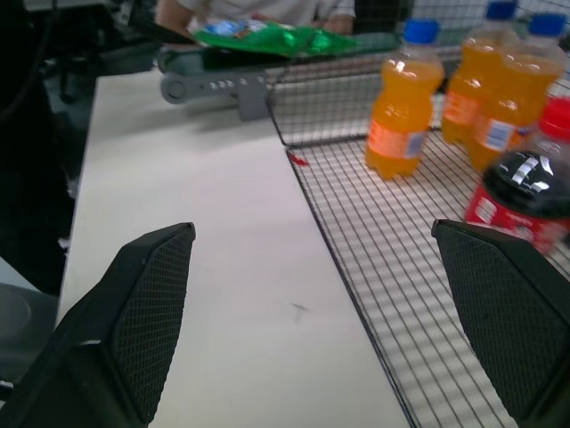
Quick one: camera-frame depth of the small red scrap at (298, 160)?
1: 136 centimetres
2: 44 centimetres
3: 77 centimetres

2

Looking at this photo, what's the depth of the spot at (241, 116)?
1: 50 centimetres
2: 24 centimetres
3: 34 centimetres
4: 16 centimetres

1

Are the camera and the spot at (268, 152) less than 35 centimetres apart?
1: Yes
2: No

2

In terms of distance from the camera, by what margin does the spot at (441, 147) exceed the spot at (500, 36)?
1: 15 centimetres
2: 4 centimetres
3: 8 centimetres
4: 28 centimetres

3

